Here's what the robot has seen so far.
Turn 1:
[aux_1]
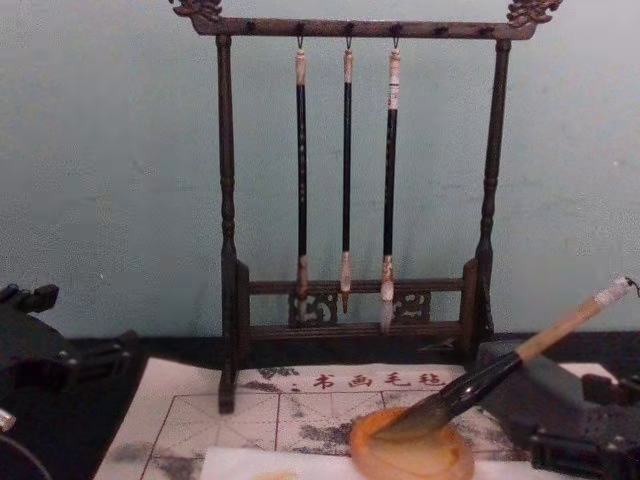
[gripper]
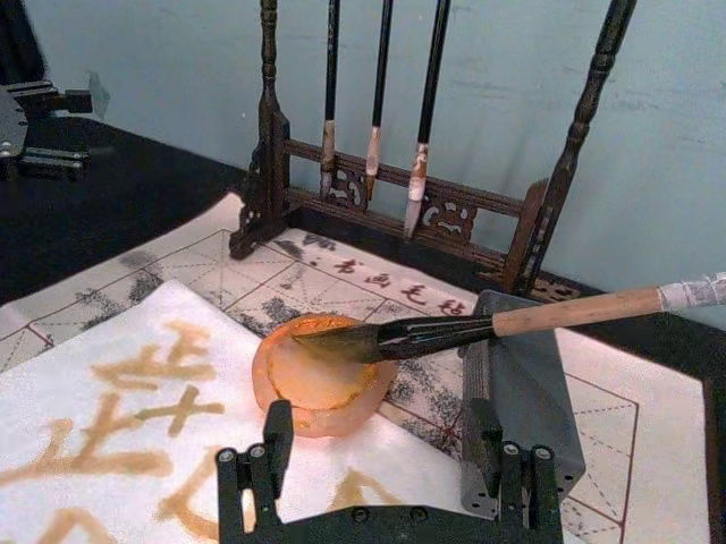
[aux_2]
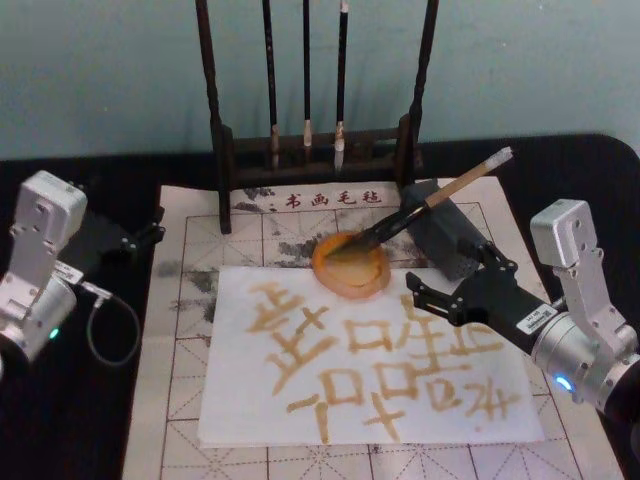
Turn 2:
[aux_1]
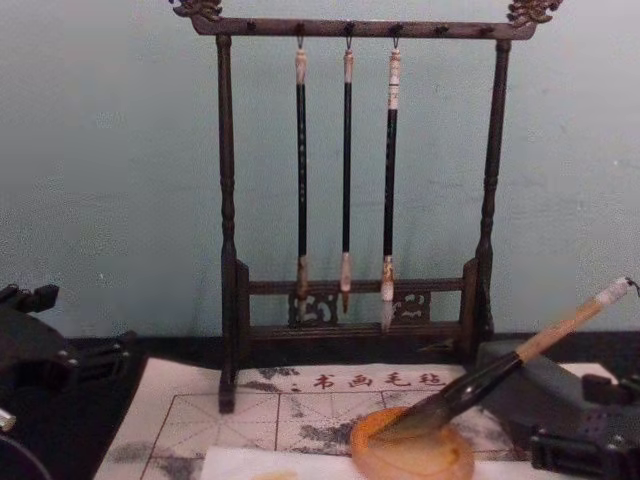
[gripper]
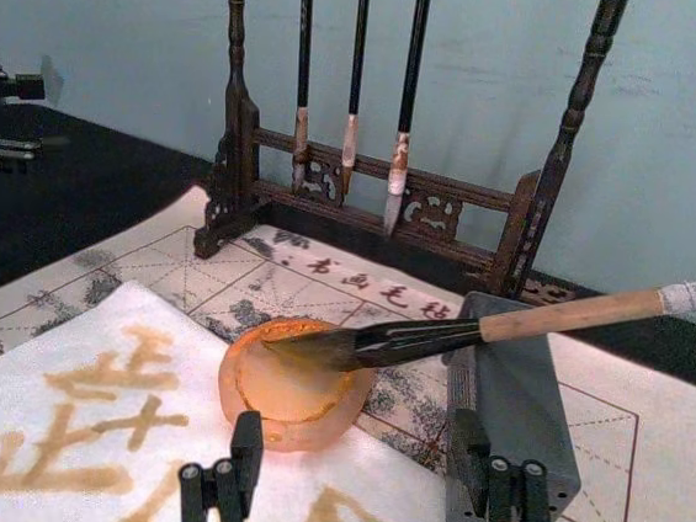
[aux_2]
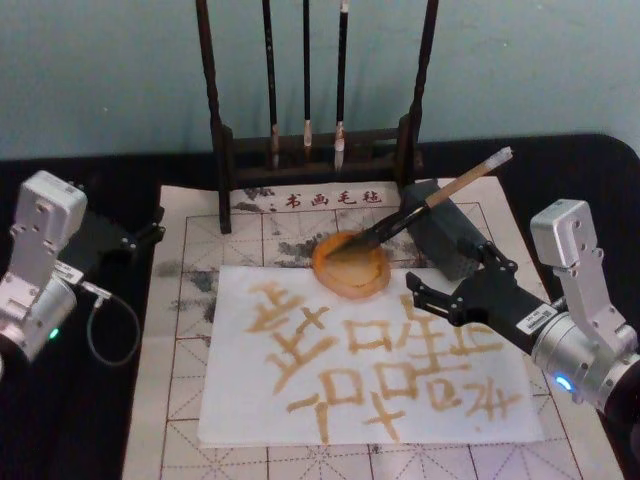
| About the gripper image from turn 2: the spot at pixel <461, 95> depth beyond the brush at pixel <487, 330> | 18.4 centimeters |
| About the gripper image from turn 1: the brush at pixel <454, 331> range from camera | 26.1 centimeters |
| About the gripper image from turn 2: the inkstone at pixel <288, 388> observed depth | 29.3 centimeters |
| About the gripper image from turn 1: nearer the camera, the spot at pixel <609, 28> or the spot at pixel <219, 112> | the spot at pixel <609, 28> |
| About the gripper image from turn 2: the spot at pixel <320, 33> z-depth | 47.7 centimeters |
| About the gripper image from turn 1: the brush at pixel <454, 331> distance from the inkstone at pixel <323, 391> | 9.3 centimeters |
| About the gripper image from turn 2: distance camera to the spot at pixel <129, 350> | 32.3 centimeters |
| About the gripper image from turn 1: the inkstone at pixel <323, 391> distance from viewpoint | 28.7 centimeters |
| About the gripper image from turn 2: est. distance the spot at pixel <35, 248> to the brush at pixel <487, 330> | 39.8 centimeters |
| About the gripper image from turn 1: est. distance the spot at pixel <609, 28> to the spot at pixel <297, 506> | 31.7 centimeters |
